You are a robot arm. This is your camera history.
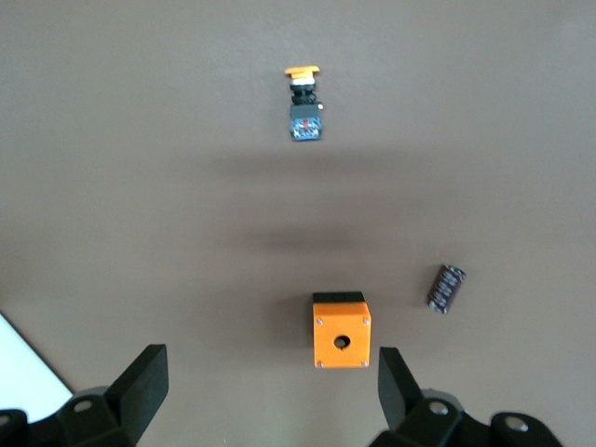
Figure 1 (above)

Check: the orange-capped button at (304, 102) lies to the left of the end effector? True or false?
false
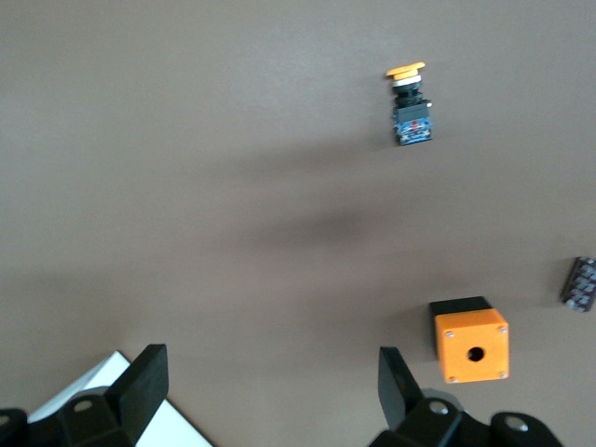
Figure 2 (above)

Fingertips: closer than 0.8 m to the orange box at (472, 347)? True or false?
true
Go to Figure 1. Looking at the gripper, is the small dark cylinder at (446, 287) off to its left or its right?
I'm going with right.
